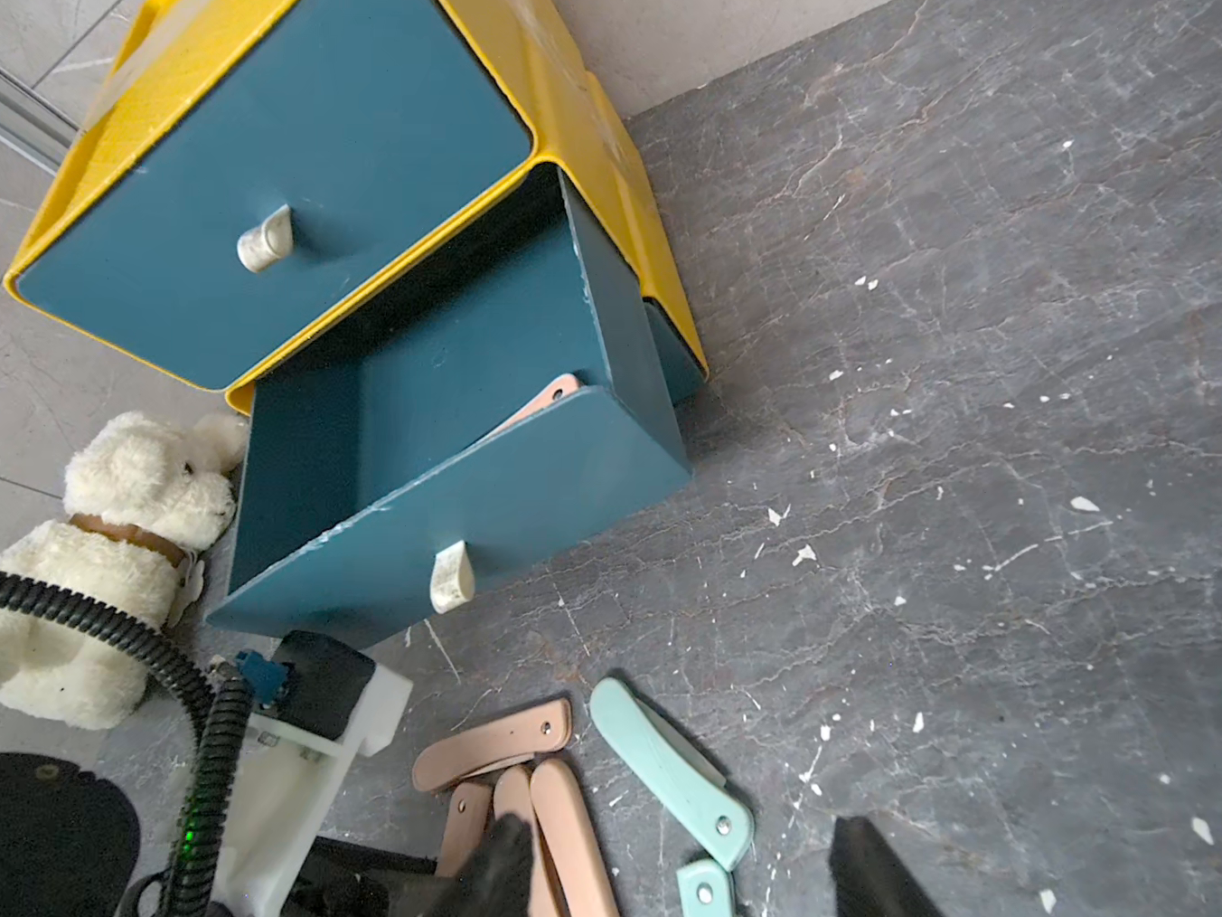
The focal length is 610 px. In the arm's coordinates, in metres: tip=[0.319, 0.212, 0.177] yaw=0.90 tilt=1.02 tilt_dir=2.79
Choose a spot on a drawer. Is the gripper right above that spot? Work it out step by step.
Drawer: pixel (361, 125)
Going straight down, the gripper lands at: (892, 842)
Gap right in the image ≈ -0.104 m
Gap up in the image ≈ 0.191 m
Image right, in the arm's axes = (cos(yaw), sin(yaw)) = (cos(0.90), sin(0.90)) = (0.622, 0.783)
Image up, in the arm's axes = (-sin(yaw), cos(yaw)) = (-0.783, 0.622)
Move = gap right × image right + gap up × image up = -0.104 × (0.622, 0.783) + 0.191 × (-0.783, 0.622) = (-0.214, 0.037) m
Goal = tip + move = (0.319, 0.212) + (-0.214, 0.037) = (0.105, 0.249) m
Length of the move = √((-0.214)² + 0.037²) = 0.217 m
Lined up (within 0.02 m)? 0.217 ≥ 0.02, so no
